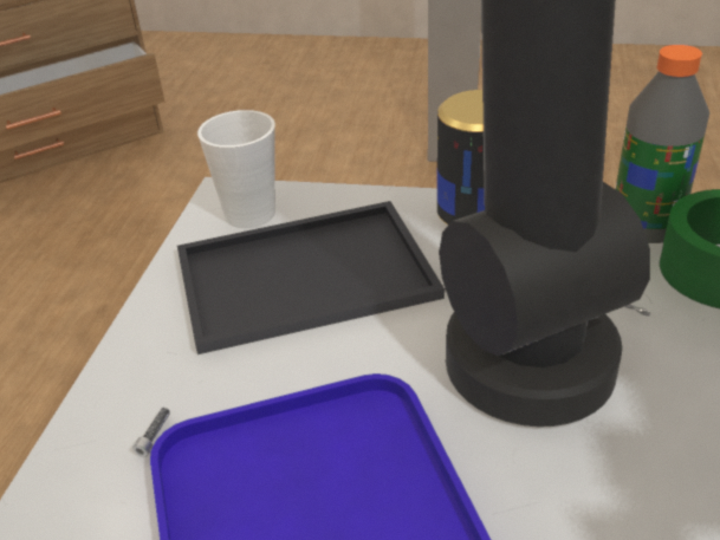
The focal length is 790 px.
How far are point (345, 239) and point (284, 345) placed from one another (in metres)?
0.144

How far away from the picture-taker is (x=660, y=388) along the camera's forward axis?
57.4 centimetres

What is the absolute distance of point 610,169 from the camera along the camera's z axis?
208.8 cm

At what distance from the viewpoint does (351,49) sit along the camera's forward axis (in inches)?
110.88

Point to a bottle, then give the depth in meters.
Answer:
[663, 140], 0.647 meters

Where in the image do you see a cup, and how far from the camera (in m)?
(242, 164), 0.706 m

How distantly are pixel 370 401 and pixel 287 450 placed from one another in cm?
7.2

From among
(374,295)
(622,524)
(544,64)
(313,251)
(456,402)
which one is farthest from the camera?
(313,251)

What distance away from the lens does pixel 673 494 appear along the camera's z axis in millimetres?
505

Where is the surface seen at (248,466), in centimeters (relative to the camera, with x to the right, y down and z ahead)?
(-7.5, 13.2, 52.9)

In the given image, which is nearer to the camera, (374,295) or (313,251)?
(374,295)

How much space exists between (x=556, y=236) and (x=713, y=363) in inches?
7.61

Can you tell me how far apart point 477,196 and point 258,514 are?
34.2cm

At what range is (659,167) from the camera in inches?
26.05

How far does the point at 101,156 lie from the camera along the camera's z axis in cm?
230.1

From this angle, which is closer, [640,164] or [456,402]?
[456,402]

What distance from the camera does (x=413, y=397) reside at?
0.556 m

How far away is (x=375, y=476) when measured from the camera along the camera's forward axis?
519 mm

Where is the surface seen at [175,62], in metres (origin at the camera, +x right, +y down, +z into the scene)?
(-0.665, -0.751, 2.827)
